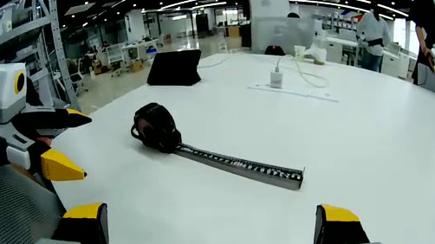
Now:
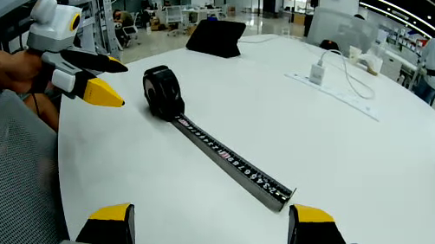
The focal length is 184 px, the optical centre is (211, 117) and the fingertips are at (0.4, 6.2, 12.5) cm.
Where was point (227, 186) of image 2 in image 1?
[247, 187]
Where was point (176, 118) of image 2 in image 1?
[177, 148]
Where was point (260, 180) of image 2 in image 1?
[275, 172]
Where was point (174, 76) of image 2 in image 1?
[167, 110]
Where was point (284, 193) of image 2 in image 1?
[297, 174]
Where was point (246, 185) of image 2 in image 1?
[265, 180]
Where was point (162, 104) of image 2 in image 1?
[161, 138]
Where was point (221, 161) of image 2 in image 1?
[237, 170]
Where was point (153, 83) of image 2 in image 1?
[149, 121]
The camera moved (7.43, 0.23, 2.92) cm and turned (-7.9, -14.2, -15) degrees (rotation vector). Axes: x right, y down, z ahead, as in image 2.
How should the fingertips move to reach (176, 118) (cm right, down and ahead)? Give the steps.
Same point in image 1: (177, 148)
Lens distortion: small
Corrected for the turn = (177, 148) rotated by (7.9, 14.2, 15) degrees = (219, 119)
Parallax in x = 219 − 176 = 43 px
Pixels from centre = 219 − 211 = 8 px
Depth = (focal length × move right − pixels from centre × move ahead) / parallax = (184 × 7.43 − 8 × 2.92) / 43 = (1367.12 − 23.36) / 43 = 1343.76 / 43 = 31.3 cm
Right of the camera ≈ -6.2 cm
Down from the camera ≈ 0.1 cm
From the fingertips = (right, down, depth) − fingertips = (-6.2, 0.1, 31.3) − (0.4, 6.2, 12.5) = (-6.6, -6.1, 18.8) cm
Between the fingers? no
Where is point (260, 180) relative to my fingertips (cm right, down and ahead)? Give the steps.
Same point in image 1: (275, 172)
Lens distortion: small
Corrected for the turn = (275, 172) rotated by (7.9, 14.2, 15) degrees = (312, 172)
Parallax in x = 312 − 260 = 52 px
Pixels from centre = 312 − 211 = 101 px
Depth = (focal length × move right − pixels from centre × move ahead) / parallax = (184 × 7.43 − 101 × 2.92) / 52 = (1367.12 − 294.92) / 52 = 1072.2 / 52 = 20.6 cm
Right of the camera ≈ 5.8 cm
Down from the camera ≈ 7.5 cm
From the fingertips = (right, down, depth) − fingertips = (5.8, 7.5, 20.6) − (0.4, 6.2, 12.5) = (5.4, 1.3, 8.1) cm
Between the fingers? no
